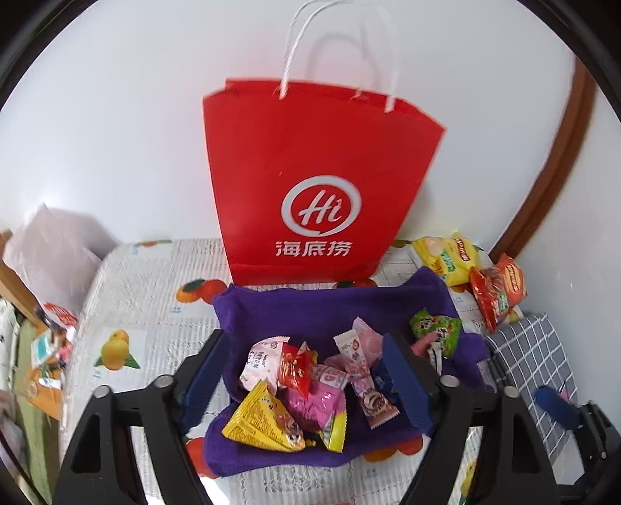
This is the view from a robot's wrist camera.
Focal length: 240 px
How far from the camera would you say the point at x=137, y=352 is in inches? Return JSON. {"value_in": 10.0}
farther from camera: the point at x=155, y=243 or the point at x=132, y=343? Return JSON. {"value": "point at x=155, y=243"}
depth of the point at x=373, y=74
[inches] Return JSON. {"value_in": 8.9}
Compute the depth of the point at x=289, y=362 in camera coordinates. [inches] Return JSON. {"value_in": 8.3}
